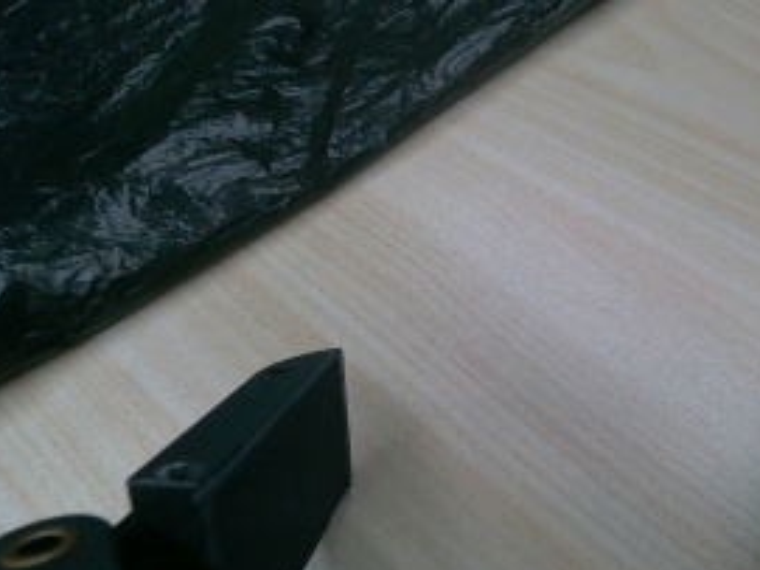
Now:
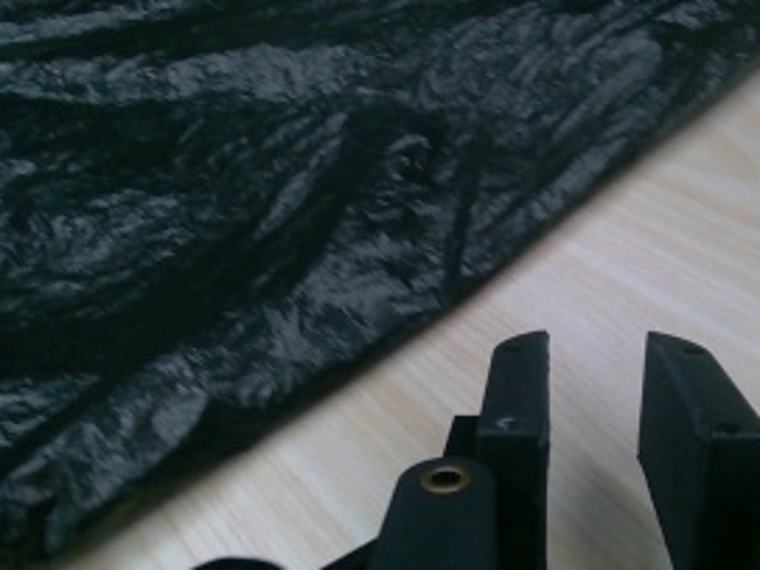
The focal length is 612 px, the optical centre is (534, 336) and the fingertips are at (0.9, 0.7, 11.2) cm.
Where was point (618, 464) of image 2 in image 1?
[489, 351]
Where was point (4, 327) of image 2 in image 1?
out of view
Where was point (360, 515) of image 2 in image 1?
[200, 410]
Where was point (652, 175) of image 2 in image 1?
[546, 63]
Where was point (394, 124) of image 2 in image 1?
[263, 6]
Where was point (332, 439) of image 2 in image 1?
[173, 333]
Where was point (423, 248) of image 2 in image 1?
[287, 130]
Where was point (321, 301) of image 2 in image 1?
[158, 180]
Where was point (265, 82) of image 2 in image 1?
out of view
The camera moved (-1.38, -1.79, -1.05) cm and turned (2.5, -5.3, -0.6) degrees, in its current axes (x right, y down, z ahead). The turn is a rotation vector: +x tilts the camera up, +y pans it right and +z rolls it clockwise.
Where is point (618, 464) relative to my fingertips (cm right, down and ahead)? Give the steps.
In image 1: (489, 351)
Lens distortion: small
Corrected for the turn = (489, 351) rotated by (-2.5, 5.3, 0.6) degrees = (545, 378)
Parallax in y = 378 - 464 = -86 px
Pixels from centre = 378 - 336 = 42 px
Depth = (focal length * move down - pixels from centre * move ahead) / parallax = (612 * (-1.79) - 42 * (-1.05)) / (-86) = (-1095.48 - (-44.1)) / (-86) = -1051.38 / (-86) = 12.2 cm
Right of the camera = (x - centre x) * depth / focal length = (618 - 534) * 12.2 / 612 = 1.7 cm
Down from the camera = (y - centre y) * depth / focal length = (464 - 336) * 12.2 / 612 = 2.6 cm
From the fingertips = (right, down, depth) - fingertips = (1.7, 2.6, 12.2) - (0.9, 0.7, 11.2) = (0.8, 1.9, 1.0) cm
Between the fingers? no
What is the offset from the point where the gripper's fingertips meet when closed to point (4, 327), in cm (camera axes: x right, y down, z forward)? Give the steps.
In image 1: out of view, so can't triangulate
Depth: about 14.8 cm
Right of the camera: about -13.0 cm
Down from the camera: about -0.2 cm
From the fingertips = (right, down, depth) - fingertips = (-13.0, -0.2, 14.8) - (0.9, 0.7, 11.2) = (-13.9, -0.9, 3.6) cm
Between the fingers? no
